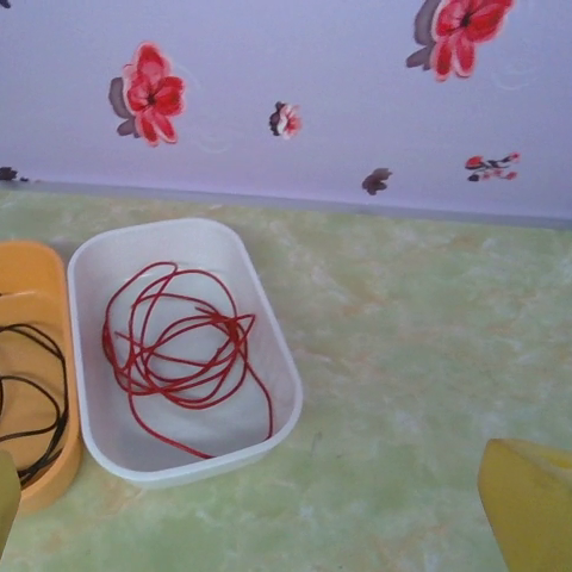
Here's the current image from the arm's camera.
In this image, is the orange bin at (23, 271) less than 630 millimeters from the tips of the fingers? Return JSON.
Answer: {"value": true}
